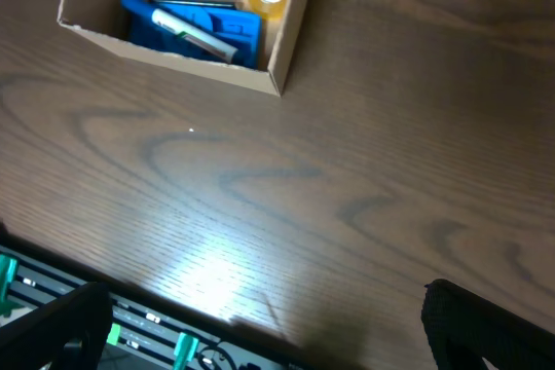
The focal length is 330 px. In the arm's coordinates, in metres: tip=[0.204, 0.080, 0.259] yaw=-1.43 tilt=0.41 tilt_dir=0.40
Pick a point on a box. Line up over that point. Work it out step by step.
Box: at (96, 19)
Spot straight below the gripper: (291, 206)
Offset right in the picture ≈ -0.187 m
Offset up in the picture ≈ 0.184 m
Picture right, in the arm's axes = (cos(yaw), sin(yaw)) = (cos(-1.43), sin(-1.43)) = (0.140, -0.990)
Picture up, in the arm's axes = (-sin(yaw), cos(yaw)) = (0.990, 0.140)
Move = offset right * picture right + offset up * picture up = -0.187 * (0.140, -0.990) + 0.184 * (0.990, 0.140) = (0.156, 0.211) m
Goal = tip + move = (0.204, 0.080) + (0.156, 0.211) = (0.360, 0.291) m
Length of the move = sqrt(0.156^2 + 0.211^2) = 0.262 m
Lined up to begin with (within 0.02 m)? 0.262 >= 0.02, so no
